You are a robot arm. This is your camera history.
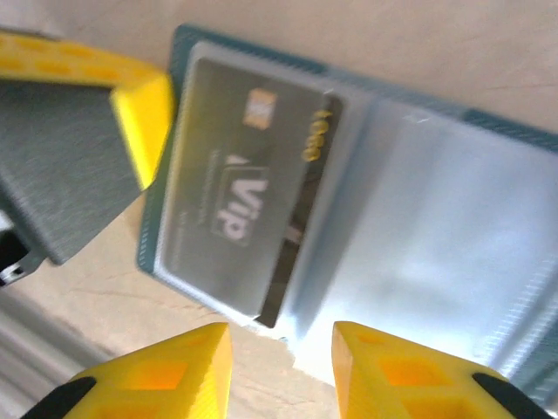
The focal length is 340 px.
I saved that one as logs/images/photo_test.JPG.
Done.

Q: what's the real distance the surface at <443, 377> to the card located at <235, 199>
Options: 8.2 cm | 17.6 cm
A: 8.2 cm
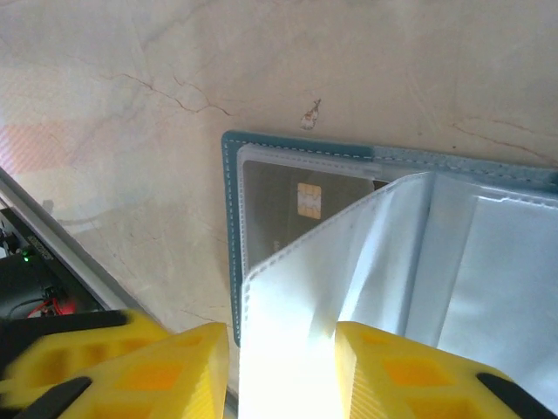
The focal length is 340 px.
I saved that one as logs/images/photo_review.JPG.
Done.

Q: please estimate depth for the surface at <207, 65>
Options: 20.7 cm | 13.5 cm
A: 13.5 cm
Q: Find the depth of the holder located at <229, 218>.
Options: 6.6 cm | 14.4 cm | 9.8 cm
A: 14.4 cm
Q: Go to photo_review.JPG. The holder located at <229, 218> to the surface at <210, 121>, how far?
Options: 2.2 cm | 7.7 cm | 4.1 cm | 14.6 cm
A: 4.1 cm
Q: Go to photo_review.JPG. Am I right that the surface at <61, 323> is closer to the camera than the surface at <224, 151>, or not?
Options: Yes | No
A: Yes
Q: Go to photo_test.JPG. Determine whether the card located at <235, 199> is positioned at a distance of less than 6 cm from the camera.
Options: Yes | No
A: No
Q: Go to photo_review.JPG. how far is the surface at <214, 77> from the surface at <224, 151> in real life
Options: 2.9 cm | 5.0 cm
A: 2.9 cm
